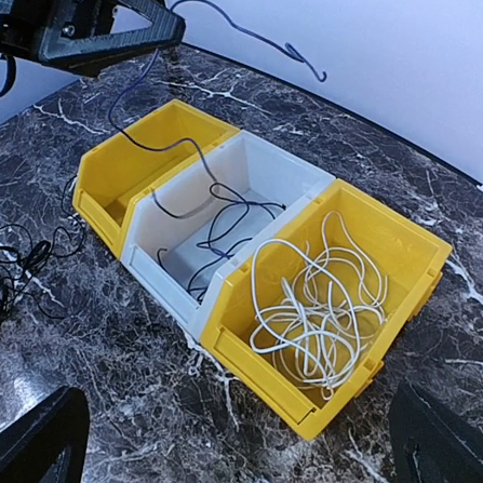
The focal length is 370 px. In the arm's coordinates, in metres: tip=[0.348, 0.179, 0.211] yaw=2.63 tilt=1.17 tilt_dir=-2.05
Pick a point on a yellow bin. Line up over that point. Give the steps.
Yellow bin: at (406, 253)
Where the gripper would land: (261, 463)
Gap right in the image ≈ 0.132 m
Gap up in the image ≈ 0.152 m
Image right, in the arm's axes = (cos(yaw), sin(yaw)) = (cos(2.63), sin(2.63)) = (-0.872, 0.490)
Image up, in the arm's axes = (-sin(yaw), cos(yaw)) = (-0.490, -0.872)
Move = gap right · image right + gap up · image up = 0.132 · (-0.872, 0.490) + 0.152 · (-0.490, -0.872) = (-0.190, -0.068) m
Target = tip + move = (0.348, 0.179) + (-0.190, -0.068) = (0.158, 0.111) m
Length of the move = √((-0.190)² + (-0.068)²) = 0.202 m
Lined up to begin with (within 0.02 m)? 0.202 ≥ 0.02, so no
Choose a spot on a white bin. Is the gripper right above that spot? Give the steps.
White bin: at (253, 166)
Where the gripper would land: (261, 463)
Gap right in the image ≈ 0.003 m
Gap up in the image ≈ 0.285 m
Image right, in the arm's axes = (cos(yaw), sin(yaw)) = (cos(2.63), sin(2.63)) = (-0.872, 0.490)
Image up, in the arm's axes = (-sin(yaw), cos(yaw)) = (-0.490, -0.872)
Move = gap right · image right + gap up · image up = 0.003 · (-0.872, 0.490) + 0.285 · (-0.490, -0.872) = (-0.142, -0.247) m
Target = tip + move = (0.348, 0.179) + (-0.142, -0.247) = (0.206, -0.068) m
Length of the move = √((-0.142)² + (-0.247)²) = 0.285 m
Lined up (within 0.02 m)? 0.285 ≥ 0.02, so no
